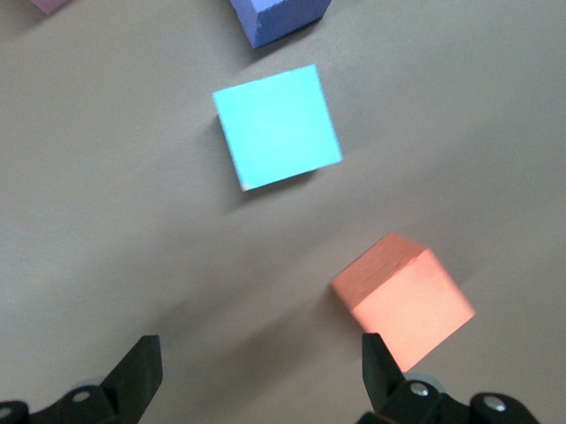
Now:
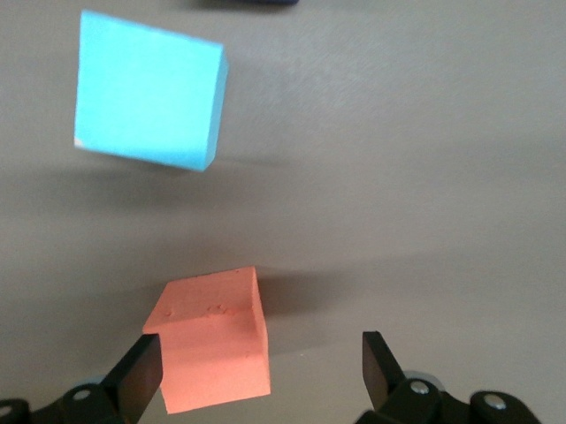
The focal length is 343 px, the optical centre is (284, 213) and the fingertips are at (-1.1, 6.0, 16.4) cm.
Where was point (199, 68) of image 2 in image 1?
[306, 89]
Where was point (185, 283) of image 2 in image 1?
[349, 271]
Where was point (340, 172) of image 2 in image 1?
[418, 122]
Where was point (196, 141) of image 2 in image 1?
[328, 143]
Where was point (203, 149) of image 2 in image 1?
[335, 146]
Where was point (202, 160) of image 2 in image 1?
[338, 155]
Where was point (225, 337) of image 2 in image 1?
[416, 284]
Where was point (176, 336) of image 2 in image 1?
[378, 304]
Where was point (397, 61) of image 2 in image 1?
[415, 17]
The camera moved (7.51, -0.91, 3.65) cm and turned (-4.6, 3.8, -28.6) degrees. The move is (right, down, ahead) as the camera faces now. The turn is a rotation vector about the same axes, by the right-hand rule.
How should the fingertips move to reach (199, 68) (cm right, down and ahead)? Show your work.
Match in image 1: (306, 89)
Lens distortion: small
Without the rotation = (306, 89) rotated by (4.6, -3.8, 28.6) degrees = (349, 80)
Parallax in x = 349 − 199 = 150 px
Pixels from centre = 349 − 284 = 65 px
Depth = (focal length × move right − pixels from centre × move ahead) ÷ parallax = (343 × 7.51 − 65 × 3.65) ÷ 150 = (2575.93 − 237.25) ÷ 150 = 2338.68 ÷ 150 = 15.6 cm
Right of the camera = (x − centre x) × depth ÷ focal length = (199 − 284) × 15.6 ÷ 343 = -3.9 cm
Down from the camera = (y − centre y) × depth ÷ focal length = (68 − 213) × 15.6 ÷ 343 = -6.6 cm
Offset = (right, down, depth) − fingertips = (-3.9, -6.6, 15.6) − (-1.1, 6.0, 16.4) = (-2.8, -12.6, -0.8) cm
Is that point where the fingertips would close? no
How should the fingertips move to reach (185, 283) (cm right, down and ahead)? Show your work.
Match in image 1: (349, 271)
Lens distortion: small
Without the rotation = (349, 271) rotated by (4.6, -3.8, 28.6) degrees = (298, 262)
Parallax in x = 298 − 185 = 113 px
Pixels from centre = 298 − 284 = 14 px
Depth = (focal length × move right − pixels from centre × move ahead) ÷ parallax = (343 × 7.51 − 14 × 3.65) ÷ 113 = (2575.93 − 51.1) ÷ 113 = 2524.83 ÷ 113 = 22.3 cm
Right of the camera = (x − centre x) × depth ÷ focal length = (185 − 284) × 22.3 ÷ 343 = -6.4 cm
Down from the camera = (y − centre y) × depth ÷ focal length = (283 − 213) × 22.3 ÷ 343 = 4.6 cm
Offset = (right, down, depth) − fingertips = (-6.4, 4.6, 22.3) − (-1.1, 6.0, 16.4) = (-5.3, -1.4, 5.9) cm
Is that point where the fingertips would close? no
